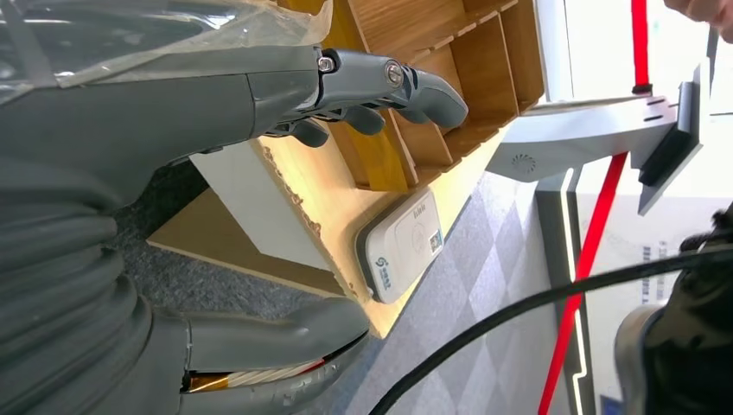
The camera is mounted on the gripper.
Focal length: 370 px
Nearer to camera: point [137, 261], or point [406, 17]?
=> Point [406, 17]
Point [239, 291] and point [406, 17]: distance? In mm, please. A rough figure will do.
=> 992 millimeters
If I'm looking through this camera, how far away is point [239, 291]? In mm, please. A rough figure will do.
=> 1115 millimeters
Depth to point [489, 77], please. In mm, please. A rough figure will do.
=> 344 millimeters
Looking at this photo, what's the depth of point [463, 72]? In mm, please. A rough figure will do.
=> 355 millimeters
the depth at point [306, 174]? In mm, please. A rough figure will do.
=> 314 millimeters
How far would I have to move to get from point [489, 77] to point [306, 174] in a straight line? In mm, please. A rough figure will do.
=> 191 millimeters
